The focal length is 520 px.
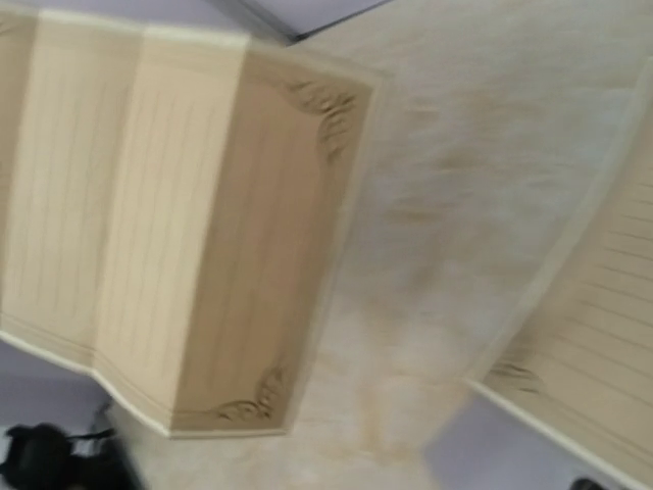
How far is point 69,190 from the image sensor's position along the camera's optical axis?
0.24 metres

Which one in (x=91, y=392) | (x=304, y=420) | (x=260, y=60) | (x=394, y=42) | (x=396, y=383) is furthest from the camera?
(x=91, y=392)

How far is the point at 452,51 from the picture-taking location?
0.50 meters

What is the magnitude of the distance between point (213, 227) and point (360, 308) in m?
0.23

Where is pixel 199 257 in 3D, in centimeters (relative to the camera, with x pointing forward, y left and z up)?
(22.2, 5.3, -0.5)

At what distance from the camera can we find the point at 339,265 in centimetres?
47.8

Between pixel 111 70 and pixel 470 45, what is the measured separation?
36.6 cm

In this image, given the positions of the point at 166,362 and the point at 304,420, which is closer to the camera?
the point at 166,362

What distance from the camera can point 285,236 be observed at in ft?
0.78

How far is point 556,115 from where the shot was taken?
0.35 meters

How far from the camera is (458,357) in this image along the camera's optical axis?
32.8cm

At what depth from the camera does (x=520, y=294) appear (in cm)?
31.3

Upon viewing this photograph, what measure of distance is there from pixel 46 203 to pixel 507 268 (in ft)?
0.91

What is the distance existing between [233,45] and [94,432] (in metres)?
0.77

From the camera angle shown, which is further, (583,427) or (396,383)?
(396,383)

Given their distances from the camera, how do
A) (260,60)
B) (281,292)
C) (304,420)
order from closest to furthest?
1. (260,60)
2. (281,292)
3. (304,420)

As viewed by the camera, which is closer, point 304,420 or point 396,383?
point 396,383

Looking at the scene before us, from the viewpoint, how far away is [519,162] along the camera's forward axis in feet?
1.19

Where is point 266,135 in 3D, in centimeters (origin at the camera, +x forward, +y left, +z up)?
(21.8, 2.3, 4.7)

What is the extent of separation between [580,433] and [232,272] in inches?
6.90

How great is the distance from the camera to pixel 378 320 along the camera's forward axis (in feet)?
1.32

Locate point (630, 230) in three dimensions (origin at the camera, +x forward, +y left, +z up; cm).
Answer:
(27.3, -17.7, 0.9)

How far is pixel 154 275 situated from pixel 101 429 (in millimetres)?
659
